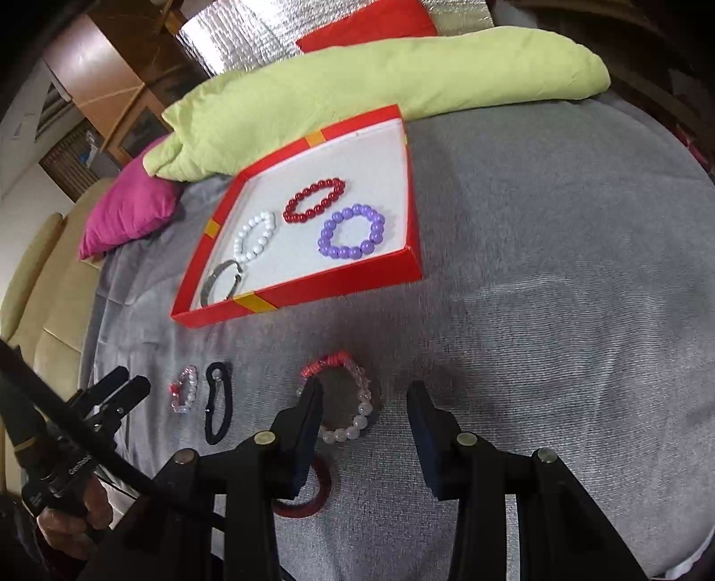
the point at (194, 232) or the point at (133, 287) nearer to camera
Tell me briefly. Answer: It's the point at (194, 232).
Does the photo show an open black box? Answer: No.
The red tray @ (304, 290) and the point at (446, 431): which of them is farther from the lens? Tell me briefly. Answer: The red tray @ (304, 290) is the more distant one.
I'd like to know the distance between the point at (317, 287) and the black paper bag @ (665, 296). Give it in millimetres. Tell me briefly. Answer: I don't see a black paper bag.
